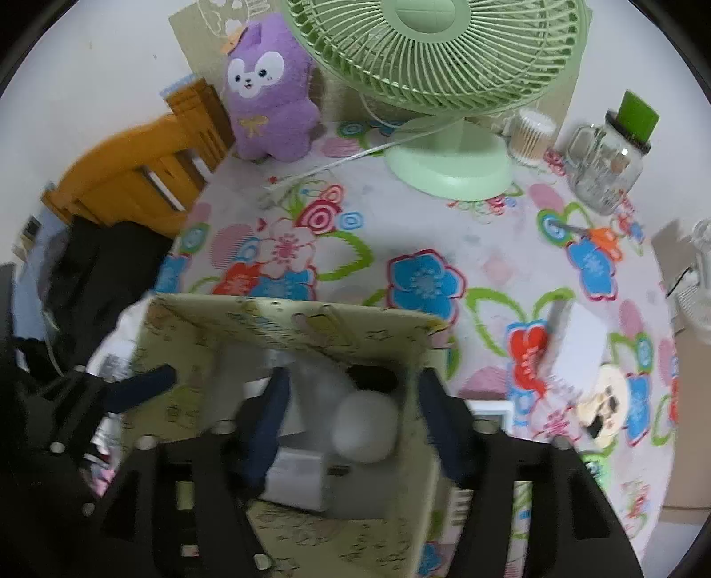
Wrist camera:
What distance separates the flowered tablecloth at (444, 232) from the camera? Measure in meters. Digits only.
0.265
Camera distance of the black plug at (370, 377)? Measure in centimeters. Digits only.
19.7
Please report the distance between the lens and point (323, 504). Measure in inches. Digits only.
6.1
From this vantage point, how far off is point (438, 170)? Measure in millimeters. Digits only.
280
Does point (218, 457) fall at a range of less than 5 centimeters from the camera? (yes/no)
no
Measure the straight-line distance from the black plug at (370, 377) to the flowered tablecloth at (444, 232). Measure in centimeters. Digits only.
16.6
